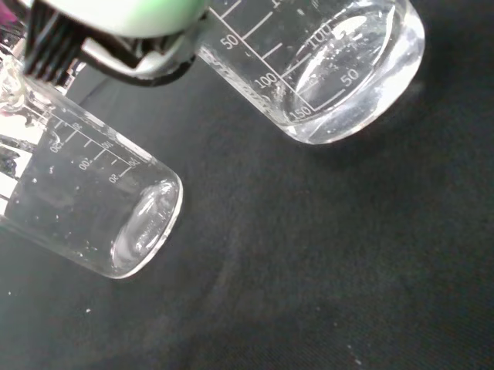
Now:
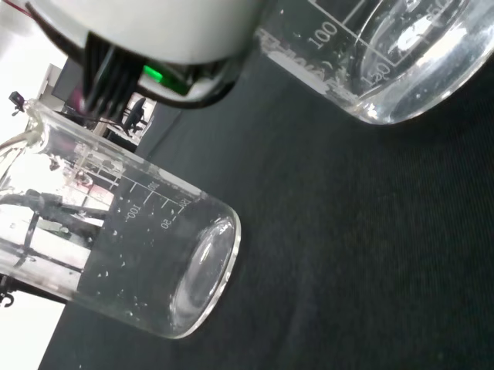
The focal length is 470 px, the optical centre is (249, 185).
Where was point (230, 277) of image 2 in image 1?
[170, 234]
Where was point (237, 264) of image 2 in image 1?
[177, 223]
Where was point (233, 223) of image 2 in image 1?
[177, 187]
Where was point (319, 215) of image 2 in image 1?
[251, 195]
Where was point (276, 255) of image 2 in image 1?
[212, 221]
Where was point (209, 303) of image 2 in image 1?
[149, 253]
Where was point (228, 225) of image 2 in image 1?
[172, 188]
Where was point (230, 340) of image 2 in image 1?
[165, 284]
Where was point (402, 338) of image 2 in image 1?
[296, 294]
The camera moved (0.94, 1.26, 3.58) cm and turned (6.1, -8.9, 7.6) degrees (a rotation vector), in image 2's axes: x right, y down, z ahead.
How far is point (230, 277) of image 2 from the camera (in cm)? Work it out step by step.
In image 1: (170, 234)
Lens distortion: small
Without the rotation = (170, 234) rotated by (-6.1, 8.9, -7.6) degrees = (253, 290)
Disparity in x = 253 - 230 = 23 px
Pixels from centre = 253 - 249 = 4 px
Depth = (focal length * move right - pixels from centre * move ahead) / disparity = (470 * 0.94 - 4 * 3.58) / 23 = (441.8 - 14.32) / 23 = 427.48 / 23 = 18.6 cm
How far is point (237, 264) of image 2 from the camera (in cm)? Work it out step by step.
In image 1: (177, 223)
Lens distortion: small
Without the rotation = (177, 223) rotated by (-6.1, 8.9, -7.6) degrees = (259, 278)
Disparity in x = 259 - 237 = 22 px
Pixels from centre = 259 - 249 = 10 px
Depth = (focal length * move right - pixels from centre * move ahead) / disparity = (470 * 0.94 - 10 * 3.58) / 22 = (441.8 - 35.8) / 22 = 406 / 22 = 18.5 cm
